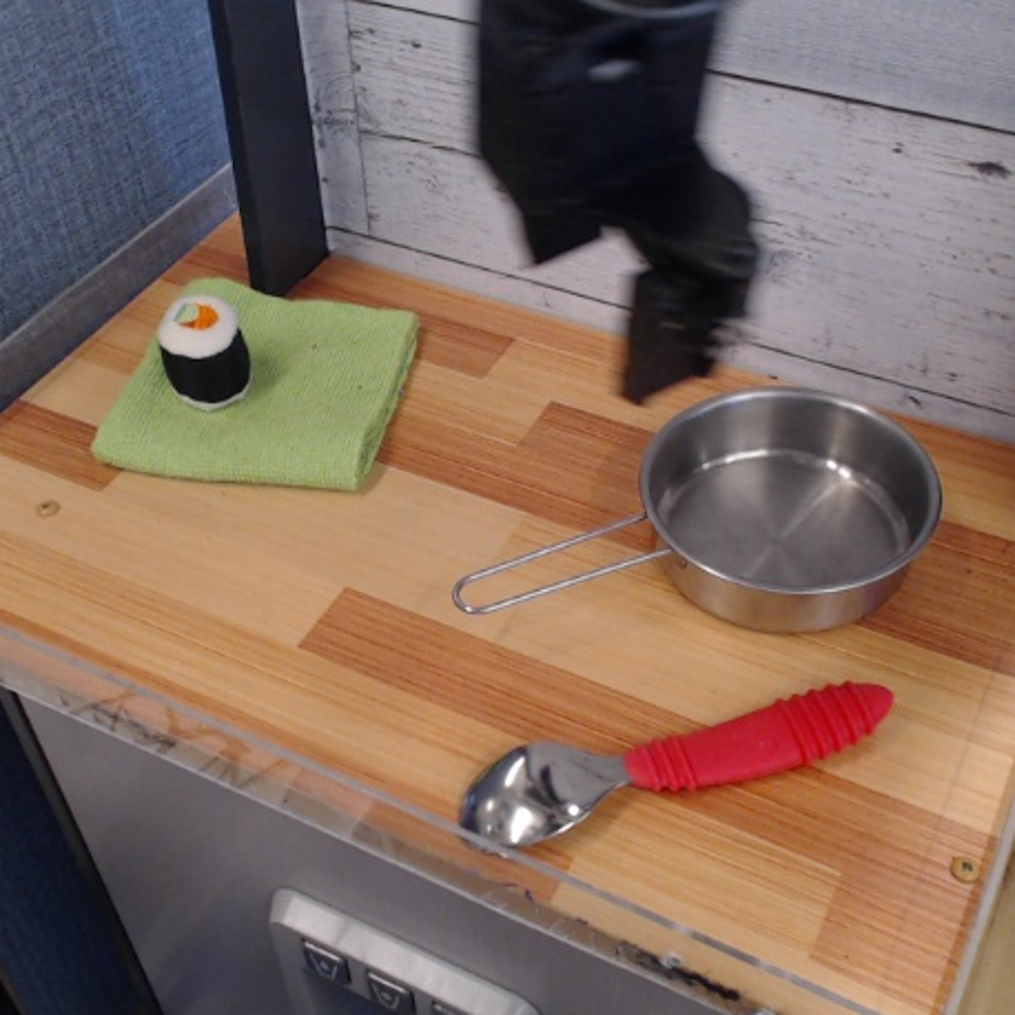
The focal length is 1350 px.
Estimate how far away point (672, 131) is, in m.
0.307
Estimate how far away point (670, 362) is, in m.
0.350
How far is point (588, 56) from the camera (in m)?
0.276
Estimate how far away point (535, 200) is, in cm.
30.4
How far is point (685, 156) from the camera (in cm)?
31.5
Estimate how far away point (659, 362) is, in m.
0.333
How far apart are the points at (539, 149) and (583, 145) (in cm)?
1.2
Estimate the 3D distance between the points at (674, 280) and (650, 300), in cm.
0.7
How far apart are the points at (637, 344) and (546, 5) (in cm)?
8.8
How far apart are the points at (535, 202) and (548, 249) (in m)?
0.081
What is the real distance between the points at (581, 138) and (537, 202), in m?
0.018
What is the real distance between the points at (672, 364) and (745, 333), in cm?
3.5
